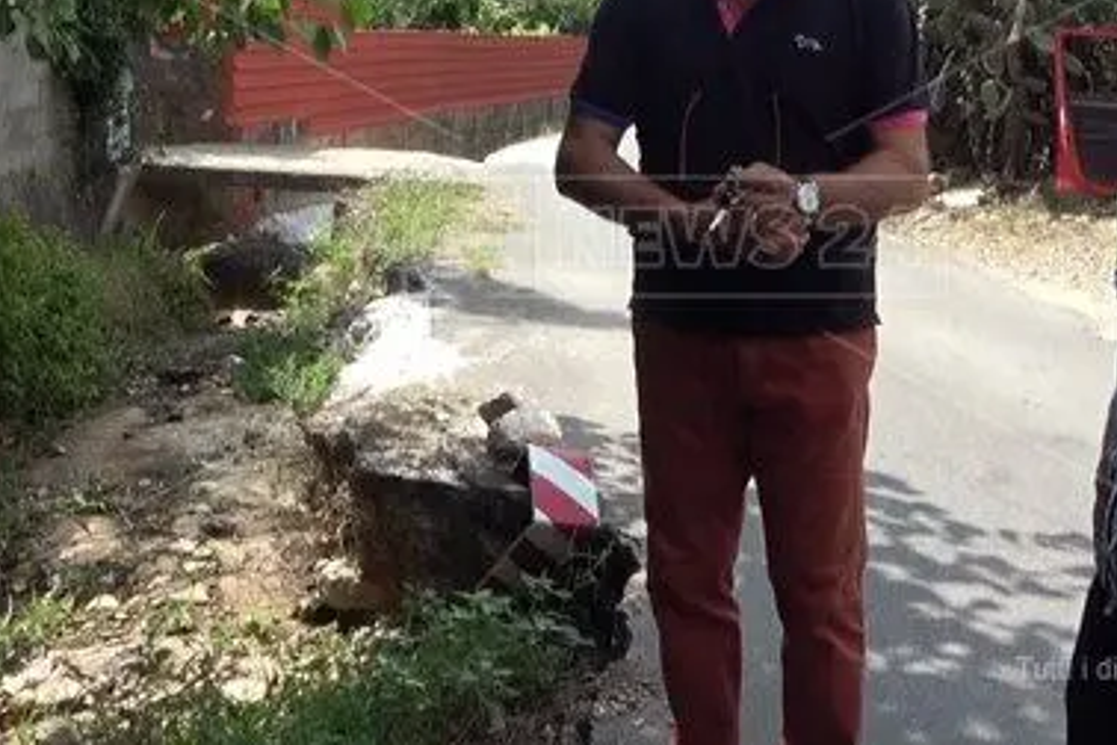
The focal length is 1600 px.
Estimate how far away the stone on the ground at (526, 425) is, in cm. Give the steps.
Edge pixels: (488, 444), (561, 425)
Actual span ≈ 17.1 cm
Apparent span = √((561 - 488)² + (444 - 425)²) = 75 px
Distance from the camera = focal length · actual span / apparent span = 1600 · 17.1 / 75 = 364.8 cm
